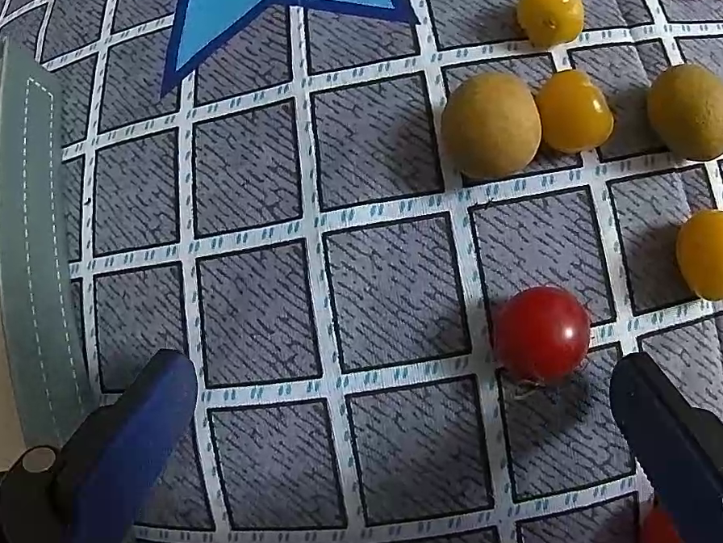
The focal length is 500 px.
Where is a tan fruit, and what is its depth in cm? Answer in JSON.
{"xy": [491, 127], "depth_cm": 11.4}
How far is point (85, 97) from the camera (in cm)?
15.5
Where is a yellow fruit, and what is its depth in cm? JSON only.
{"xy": [716, 246], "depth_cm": 10.7}
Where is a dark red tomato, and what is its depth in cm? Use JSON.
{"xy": [541, 327], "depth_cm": 10.5}
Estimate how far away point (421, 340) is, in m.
0.125
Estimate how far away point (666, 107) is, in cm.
11.7
